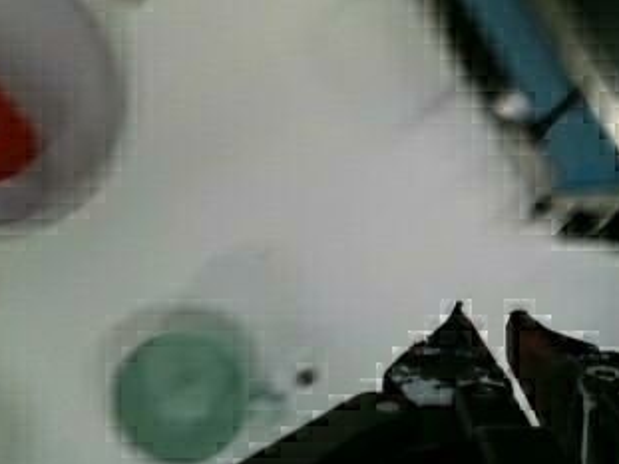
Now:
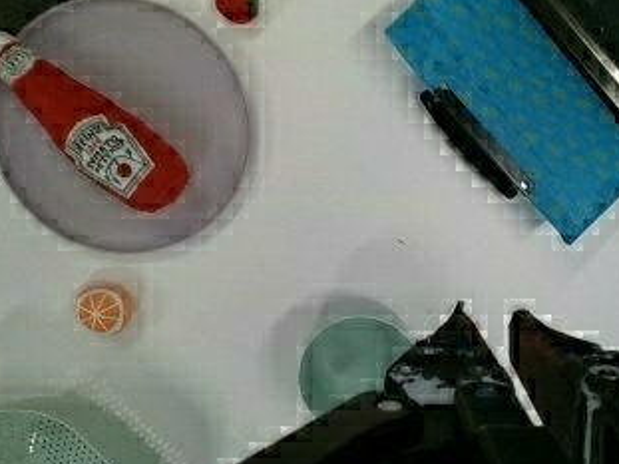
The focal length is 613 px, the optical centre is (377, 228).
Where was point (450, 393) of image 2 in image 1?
on the gripper
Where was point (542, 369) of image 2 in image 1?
on the gripper
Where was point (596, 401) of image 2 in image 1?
on the gripper
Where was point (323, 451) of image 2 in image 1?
on the gripper
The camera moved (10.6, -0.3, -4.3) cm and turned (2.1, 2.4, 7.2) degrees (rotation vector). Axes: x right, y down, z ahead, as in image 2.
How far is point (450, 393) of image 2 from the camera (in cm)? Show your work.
In image 1: it moves with the camera, so can't triangulate
Depth ~ 11.8 cm
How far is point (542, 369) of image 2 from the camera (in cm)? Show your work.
In image 1: it moves with the camera, so can't triangulate
Depth ~ 13.4 cm
